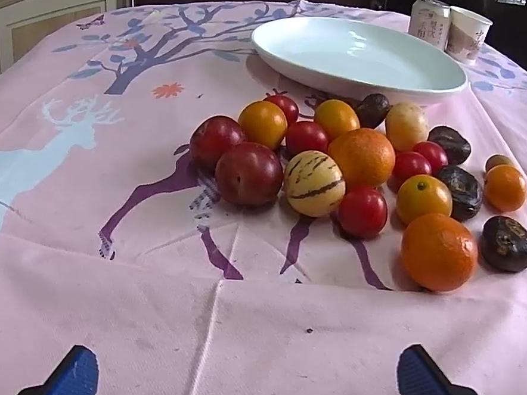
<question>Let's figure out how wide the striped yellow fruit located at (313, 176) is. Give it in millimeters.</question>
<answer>Maybe 34 mm.</answer>
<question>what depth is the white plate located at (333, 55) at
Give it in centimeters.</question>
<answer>The depth is 41 cm.</answer>
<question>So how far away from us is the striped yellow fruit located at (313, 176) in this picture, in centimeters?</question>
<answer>It's 20 cm away.</answer>
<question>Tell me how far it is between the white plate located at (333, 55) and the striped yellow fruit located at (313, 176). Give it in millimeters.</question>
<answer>Roughly 297 mm.</answer>
